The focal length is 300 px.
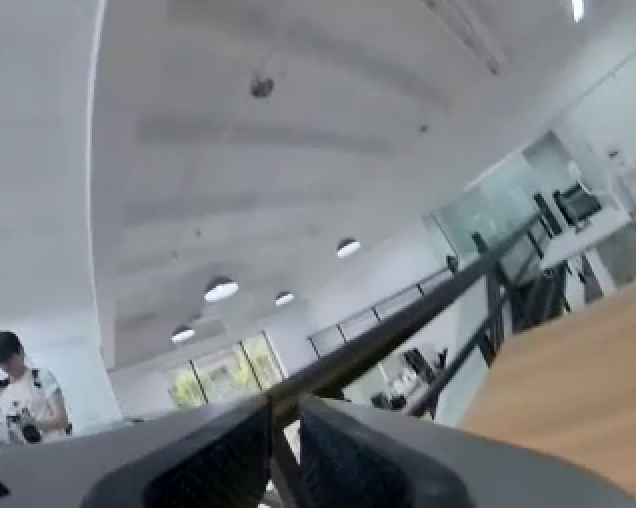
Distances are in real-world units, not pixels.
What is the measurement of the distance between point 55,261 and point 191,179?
2.475 m

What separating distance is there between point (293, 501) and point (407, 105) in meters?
5.468

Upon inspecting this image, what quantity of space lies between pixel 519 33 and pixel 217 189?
215.90 inches

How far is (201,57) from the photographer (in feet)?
7.852

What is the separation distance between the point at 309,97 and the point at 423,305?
348.6cm

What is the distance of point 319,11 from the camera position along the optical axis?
2.486 m

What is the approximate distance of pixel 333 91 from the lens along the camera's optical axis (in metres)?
3.693

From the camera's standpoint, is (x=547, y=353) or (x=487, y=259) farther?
(x=487, y=259)

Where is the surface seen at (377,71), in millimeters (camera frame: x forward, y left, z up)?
(3688, -834, 2449)

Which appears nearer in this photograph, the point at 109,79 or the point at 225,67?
the point at 109,79

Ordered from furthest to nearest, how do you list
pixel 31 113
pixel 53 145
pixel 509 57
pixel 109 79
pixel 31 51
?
pixel 509 57, pixel 53 145, pixel 31 113, pixel 31 51, pixel 109 79

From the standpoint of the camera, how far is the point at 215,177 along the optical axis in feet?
13.745

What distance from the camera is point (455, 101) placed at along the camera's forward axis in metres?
5.310

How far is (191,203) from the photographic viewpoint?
4.457 metres

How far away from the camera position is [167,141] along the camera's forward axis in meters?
3.138

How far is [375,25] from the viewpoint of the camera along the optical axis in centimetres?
292.1

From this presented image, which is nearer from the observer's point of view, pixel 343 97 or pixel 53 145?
pixel 53 145

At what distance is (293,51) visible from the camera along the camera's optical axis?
2.833 m

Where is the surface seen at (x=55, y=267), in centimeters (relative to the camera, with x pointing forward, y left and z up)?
(361.8, 398.5, -21.5)

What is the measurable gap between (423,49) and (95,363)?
22.376ft

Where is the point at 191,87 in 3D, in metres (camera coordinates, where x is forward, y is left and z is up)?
(2.649, 1.257, 1.703)

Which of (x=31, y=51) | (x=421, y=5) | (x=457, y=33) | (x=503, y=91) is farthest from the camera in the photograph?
(x=503, y=91)

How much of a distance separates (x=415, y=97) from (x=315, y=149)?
191.9 centimetres
